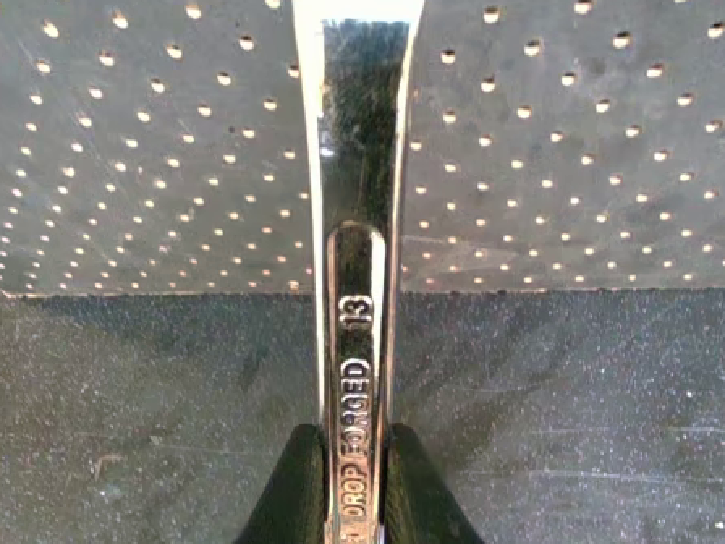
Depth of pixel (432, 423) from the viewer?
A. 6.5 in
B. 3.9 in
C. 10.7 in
C.
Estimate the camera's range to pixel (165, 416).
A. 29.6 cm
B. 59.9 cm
A.
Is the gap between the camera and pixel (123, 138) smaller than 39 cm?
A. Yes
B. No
A.
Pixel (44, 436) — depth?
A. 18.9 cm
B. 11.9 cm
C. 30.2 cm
C.
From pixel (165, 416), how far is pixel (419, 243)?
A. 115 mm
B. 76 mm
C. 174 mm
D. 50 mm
C.
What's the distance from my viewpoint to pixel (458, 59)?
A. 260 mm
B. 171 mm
B.
